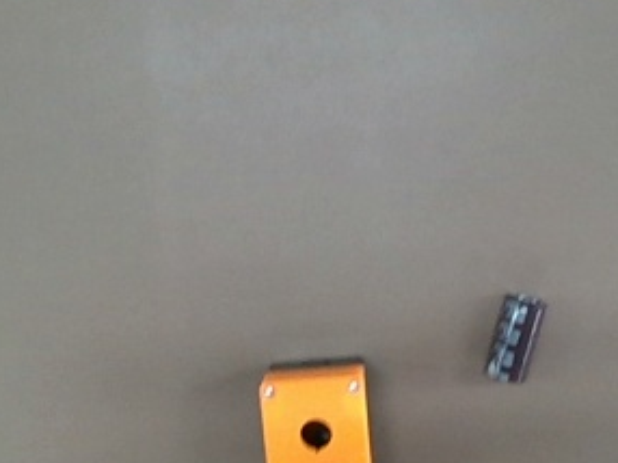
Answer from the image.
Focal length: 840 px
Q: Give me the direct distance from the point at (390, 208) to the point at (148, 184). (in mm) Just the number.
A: 179
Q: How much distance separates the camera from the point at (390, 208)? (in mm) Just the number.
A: 614
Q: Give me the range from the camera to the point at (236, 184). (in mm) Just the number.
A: 621
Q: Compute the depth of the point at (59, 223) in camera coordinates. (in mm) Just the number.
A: 633
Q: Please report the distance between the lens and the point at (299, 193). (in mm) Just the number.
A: 618
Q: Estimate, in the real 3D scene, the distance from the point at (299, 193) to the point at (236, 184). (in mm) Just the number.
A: 47
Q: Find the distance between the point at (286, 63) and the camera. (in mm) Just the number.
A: 611
